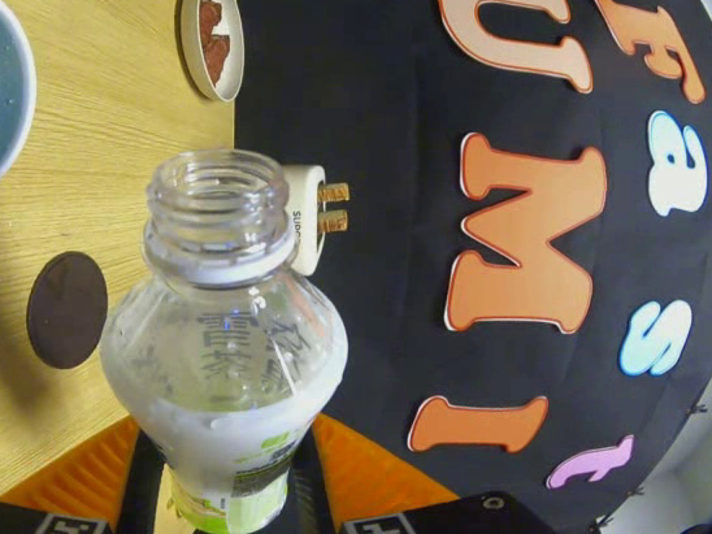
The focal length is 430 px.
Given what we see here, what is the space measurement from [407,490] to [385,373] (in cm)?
67.1

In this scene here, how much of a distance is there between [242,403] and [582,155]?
81.7 centimetres

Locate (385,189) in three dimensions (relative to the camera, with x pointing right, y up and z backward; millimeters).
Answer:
(52, 146, -701)

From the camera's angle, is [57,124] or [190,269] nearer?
[190,269]

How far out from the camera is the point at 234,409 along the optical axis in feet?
0.27

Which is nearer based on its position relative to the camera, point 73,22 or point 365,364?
point 73,22

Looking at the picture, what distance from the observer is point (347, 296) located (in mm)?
725

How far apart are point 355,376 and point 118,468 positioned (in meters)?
0.68

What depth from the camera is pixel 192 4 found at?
1.329 ft

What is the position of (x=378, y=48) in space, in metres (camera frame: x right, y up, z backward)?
(0.066, 0.438, -0.672)

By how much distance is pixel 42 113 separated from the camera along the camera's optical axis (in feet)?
0.72

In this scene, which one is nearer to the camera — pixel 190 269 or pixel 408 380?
pixel 190 269

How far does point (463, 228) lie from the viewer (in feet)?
2.33

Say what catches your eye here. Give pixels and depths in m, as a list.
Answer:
- bottle (225, 339): 0.085 m
- dark coaster (66, 309): 0.270 m

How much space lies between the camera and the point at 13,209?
0.671 ft

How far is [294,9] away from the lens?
656 millimetres

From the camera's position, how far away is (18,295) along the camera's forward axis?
21.4 cm

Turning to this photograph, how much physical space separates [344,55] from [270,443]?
0.75 metres
